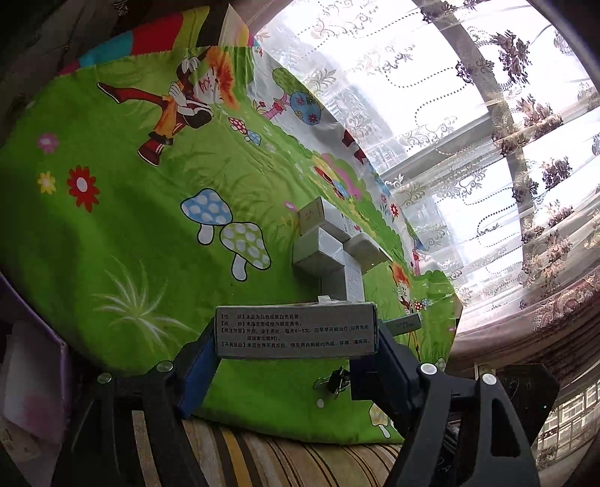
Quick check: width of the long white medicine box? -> 2.4 centimetres.
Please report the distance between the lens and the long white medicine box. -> 9.5 centimetres.
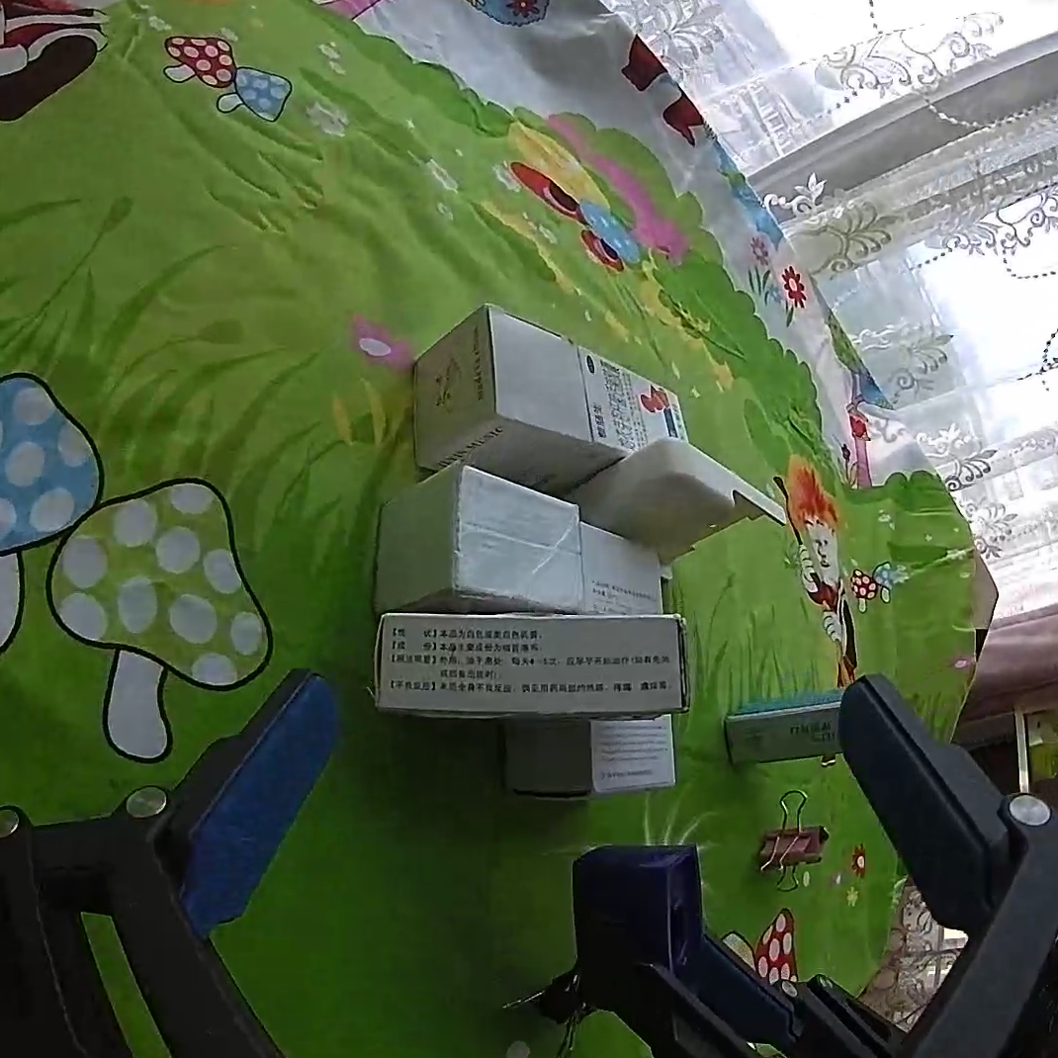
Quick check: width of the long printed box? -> 2.4 centimetres.
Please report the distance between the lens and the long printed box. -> 13.5 centimetres.
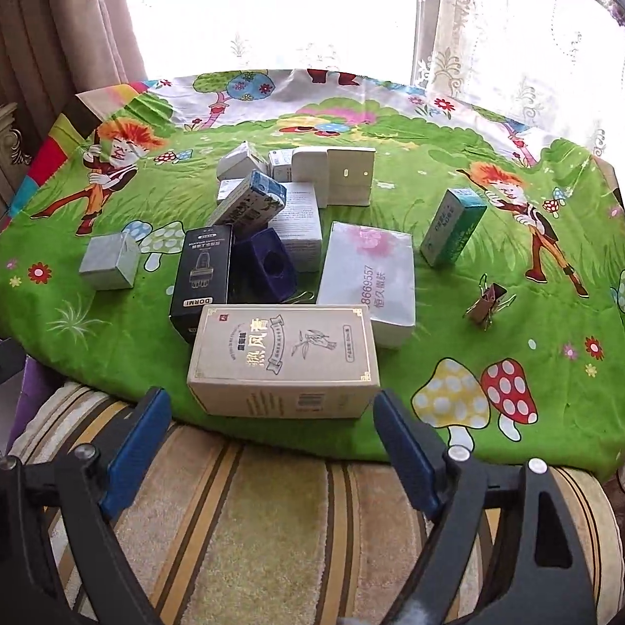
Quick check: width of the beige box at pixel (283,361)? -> 6.6 centimetres.
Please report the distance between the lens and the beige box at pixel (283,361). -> 14.8 centimetres.
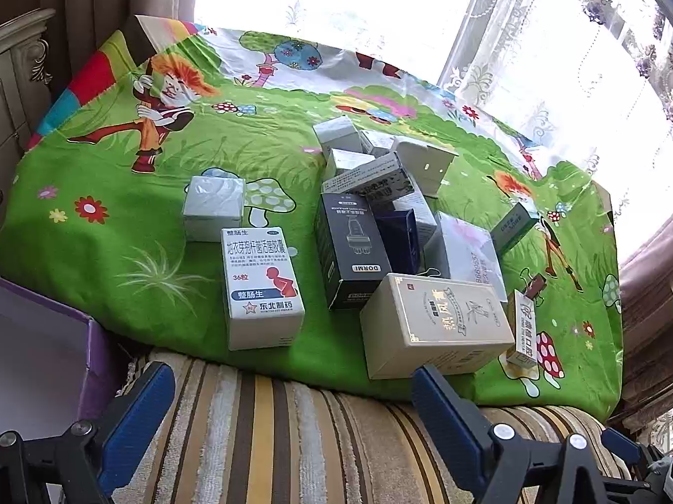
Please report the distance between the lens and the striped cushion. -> 11.3 centimetres.
